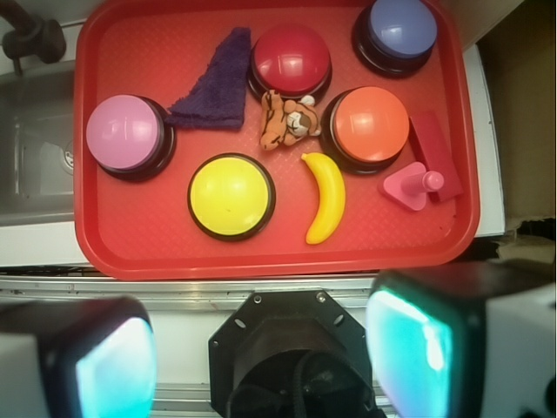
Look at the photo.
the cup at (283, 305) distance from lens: not found
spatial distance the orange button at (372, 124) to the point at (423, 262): 14.3 centimeters
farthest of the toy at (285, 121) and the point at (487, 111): the point at (487, 111)
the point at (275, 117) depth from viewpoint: 26.5 centimeters
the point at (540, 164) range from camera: 27.1 centimeters
